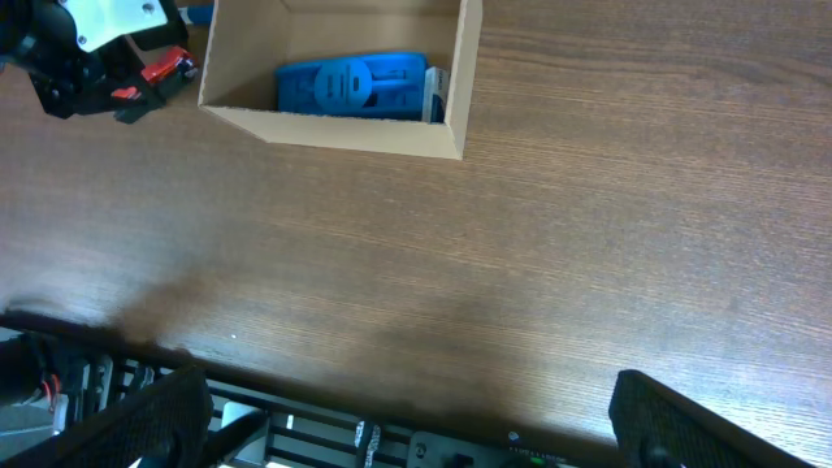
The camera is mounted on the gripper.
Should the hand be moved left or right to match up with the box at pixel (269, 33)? Left.
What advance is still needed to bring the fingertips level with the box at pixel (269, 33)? 361 mm.
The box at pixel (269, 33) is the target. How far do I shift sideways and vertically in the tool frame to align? Left by 136 mm, then up by 78 mm.
